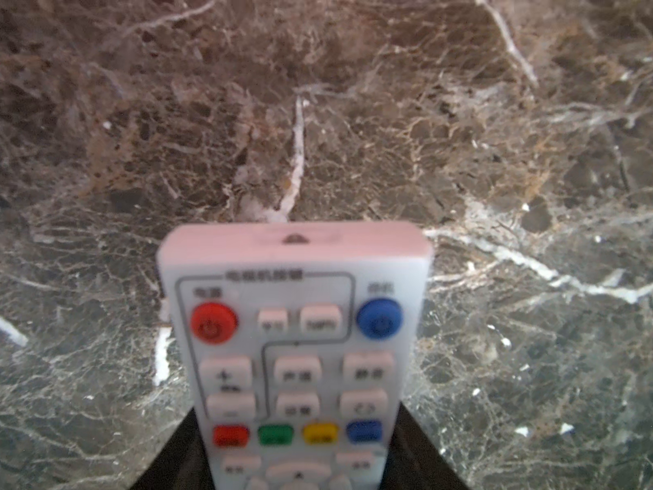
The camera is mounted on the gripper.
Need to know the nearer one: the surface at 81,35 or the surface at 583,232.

The surface at 81,35.

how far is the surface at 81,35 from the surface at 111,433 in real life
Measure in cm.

15.2 centimetres.

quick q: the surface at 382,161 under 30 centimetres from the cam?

Yep.

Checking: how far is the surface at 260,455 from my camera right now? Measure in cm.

6.8 centimetres.

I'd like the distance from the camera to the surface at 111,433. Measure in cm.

11.6 centimetres.

